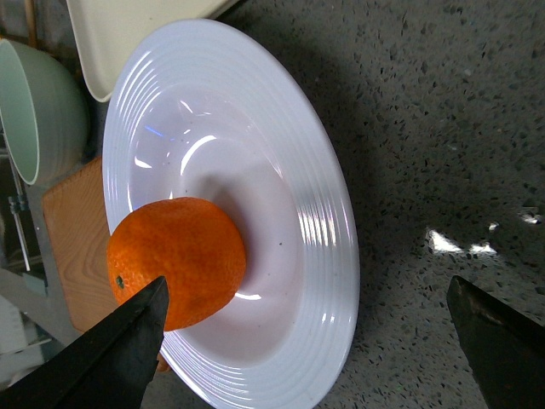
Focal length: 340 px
Query: Which sits in front relative to the camera, pixel (438, 146) or pixel (357, 159)?
Result: pixel (438, 146)
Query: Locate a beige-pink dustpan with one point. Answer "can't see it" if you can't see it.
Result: can't see it
Query: how far away is the plate at (328, 214) from the camera in this shot
Answer "can't see it" if you can't see it.
Result: roughly 12.8 centimetres
